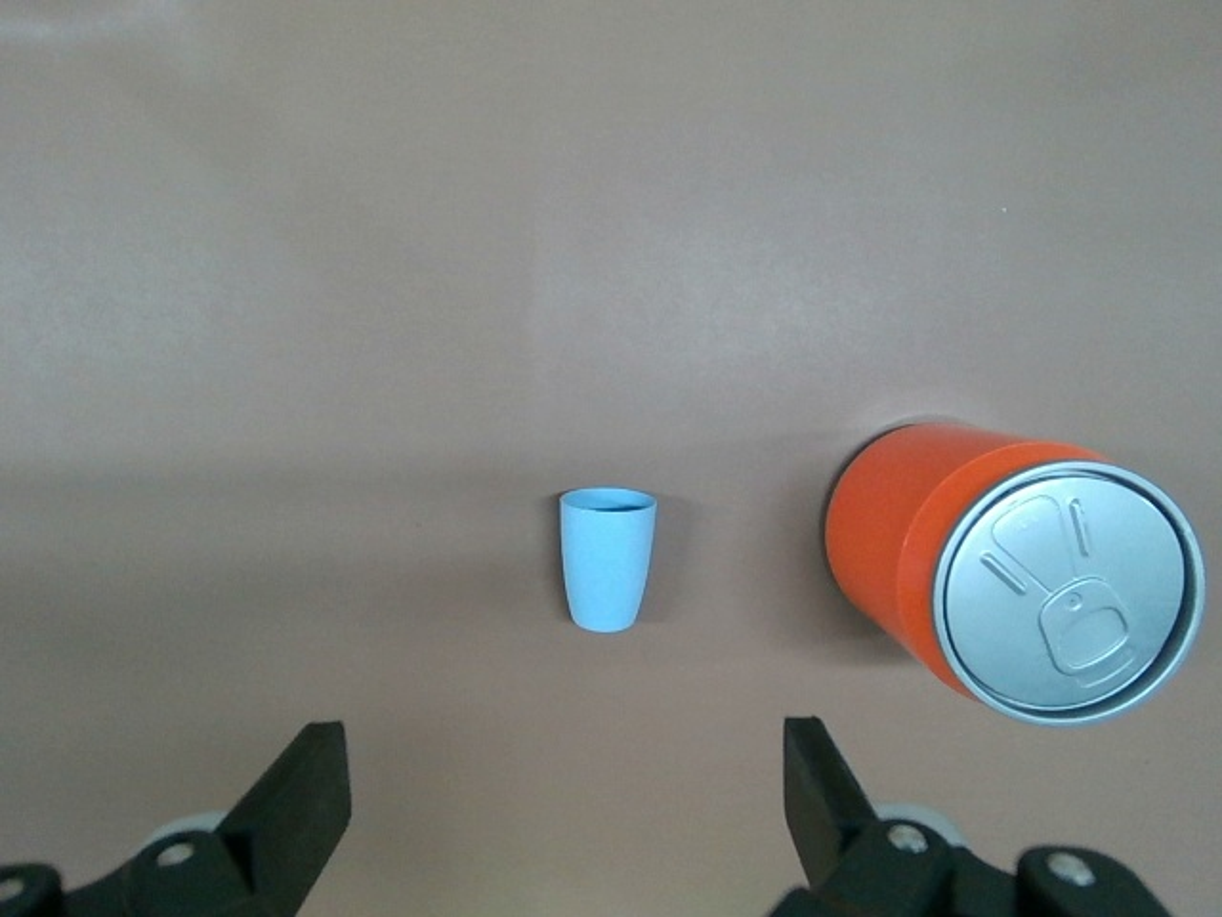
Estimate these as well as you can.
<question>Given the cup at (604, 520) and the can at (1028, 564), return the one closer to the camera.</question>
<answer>the can</answer>
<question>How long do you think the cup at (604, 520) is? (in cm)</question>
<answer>12.0 cm</answer>
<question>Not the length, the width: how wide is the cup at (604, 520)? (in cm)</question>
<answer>7.1 cm</answer>
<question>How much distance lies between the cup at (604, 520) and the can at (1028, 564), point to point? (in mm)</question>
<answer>289 mm</answer>
